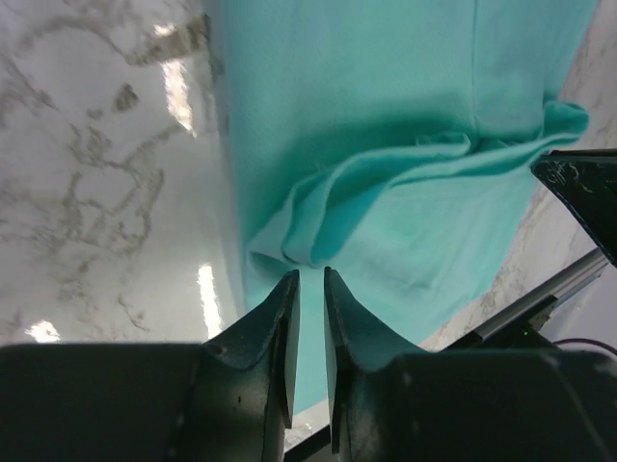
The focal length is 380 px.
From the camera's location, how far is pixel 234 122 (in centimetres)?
13.1

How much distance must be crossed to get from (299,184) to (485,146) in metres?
0.122

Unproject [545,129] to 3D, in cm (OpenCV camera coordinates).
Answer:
(14.6, -6.5, 23.6)

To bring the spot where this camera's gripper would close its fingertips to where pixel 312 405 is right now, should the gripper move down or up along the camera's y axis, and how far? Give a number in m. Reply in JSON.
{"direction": "down", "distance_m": 0.104}

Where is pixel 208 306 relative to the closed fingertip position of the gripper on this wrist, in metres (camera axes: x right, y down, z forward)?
(-0.046, 0.015, 0.020)

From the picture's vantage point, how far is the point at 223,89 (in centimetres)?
12.3

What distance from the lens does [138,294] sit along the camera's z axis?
0.145 m

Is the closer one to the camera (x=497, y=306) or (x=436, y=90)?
(x=436, y=90)

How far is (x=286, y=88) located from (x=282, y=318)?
8.4cm

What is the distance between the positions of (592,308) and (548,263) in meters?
0.376

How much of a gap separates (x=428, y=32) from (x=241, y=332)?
0.147 meters

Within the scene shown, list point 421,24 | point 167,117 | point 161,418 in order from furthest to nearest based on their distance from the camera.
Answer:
point 421,24 → point 167,117 → point 161,418

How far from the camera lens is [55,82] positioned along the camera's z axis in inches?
3.84

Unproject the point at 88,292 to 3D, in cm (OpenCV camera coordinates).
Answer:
(-8.0, 2.1, 13.3)

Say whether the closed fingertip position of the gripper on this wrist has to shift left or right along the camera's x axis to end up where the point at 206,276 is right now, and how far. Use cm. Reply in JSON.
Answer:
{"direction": "left", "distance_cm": 4.4}

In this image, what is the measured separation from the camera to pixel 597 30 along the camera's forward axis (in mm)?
237

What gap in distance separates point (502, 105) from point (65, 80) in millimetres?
206

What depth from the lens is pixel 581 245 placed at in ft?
1.628

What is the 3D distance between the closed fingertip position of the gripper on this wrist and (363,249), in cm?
6.0

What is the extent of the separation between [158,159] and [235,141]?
1.07 inches

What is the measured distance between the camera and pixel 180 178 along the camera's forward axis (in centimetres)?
13.1

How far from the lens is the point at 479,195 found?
23.9cm

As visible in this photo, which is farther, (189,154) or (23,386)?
(189,154)

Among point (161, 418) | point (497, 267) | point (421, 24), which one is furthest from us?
point (497, 267)

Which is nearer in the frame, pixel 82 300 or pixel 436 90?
pixel 82 300

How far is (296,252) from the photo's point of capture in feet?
0.532

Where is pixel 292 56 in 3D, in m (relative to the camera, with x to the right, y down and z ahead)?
(-0.007, -0.062, 0.132)
